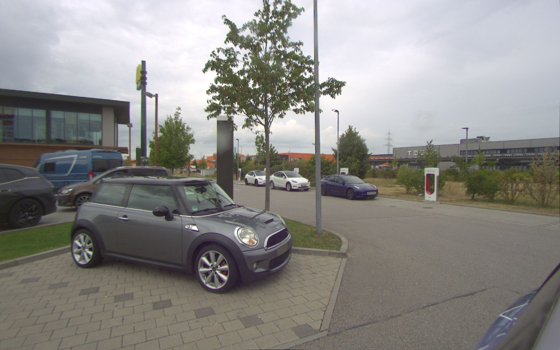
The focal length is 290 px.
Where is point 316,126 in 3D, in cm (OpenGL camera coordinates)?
(91, 99, -657)

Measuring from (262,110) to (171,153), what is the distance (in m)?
12.7

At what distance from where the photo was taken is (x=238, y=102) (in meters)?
5.82

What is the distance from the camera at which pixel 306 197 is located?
17.2 meters

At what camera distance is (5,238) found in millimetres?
6006

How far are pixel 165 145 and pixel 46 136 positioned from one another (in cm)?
2405

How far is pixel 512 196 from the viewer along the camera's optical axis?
47.3 feet

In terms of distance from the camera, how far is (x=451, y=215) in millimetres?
10959

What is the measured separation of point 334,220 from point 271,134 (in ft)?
11.5

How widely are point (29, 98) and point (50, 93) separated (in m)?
2.41

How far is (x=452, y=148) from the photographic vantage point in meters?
76.9

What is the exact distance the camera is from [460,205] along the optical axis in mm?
13698

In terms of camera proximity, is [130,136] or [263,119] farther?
[130,136]

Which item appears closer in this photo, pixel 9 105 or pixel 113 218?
pixel 113 218

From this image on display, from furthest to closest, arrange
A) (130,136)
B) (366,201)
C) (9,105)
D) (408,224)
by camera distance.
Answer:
(9,105) > (130,136) > (366,201) > (408,224)

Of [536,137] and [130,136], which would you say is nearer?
[130,136]

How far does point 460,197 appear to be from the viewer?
16.3 m

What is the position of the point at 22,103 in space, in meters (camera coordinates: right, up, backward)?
(-27.62, 7.10, -31.45)

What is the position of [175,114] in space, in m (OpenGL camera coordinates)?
(-6.37, 3.48, -18.27)

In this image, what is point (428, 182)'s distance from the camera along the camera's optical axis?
15.4m

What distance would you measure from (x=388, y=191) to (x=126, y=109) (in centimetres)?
3270

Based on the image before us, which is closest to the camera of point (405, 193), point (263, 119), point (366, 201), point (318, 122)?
point (318, 122)

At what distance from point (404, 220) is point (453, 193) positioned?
11.0 meters
